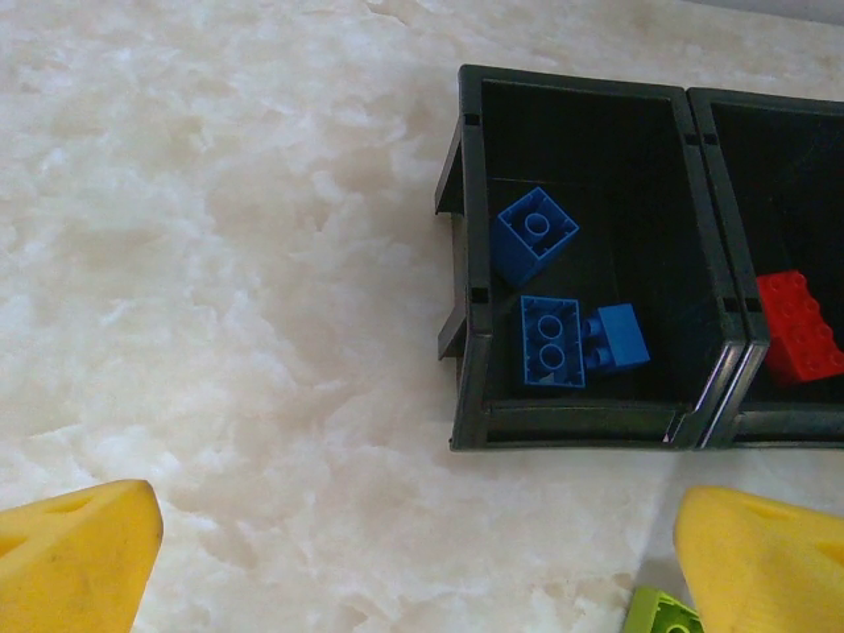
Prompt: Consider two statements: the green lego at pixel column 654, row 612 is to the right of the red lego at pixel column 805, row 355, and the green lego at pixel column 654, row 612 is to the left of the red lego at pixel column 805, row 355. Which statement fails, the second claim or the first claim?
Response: the first claim

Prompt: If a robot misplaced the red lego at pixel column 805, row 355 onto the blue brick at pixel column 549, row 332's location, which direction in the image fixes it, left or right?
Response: right

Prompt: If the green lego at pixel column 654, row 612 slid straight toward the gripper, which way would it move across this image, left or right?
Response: left

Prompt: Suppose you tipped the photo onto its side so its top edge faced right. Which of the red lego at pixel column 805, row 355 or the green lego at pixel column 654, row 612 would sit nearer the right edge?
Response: the red lego

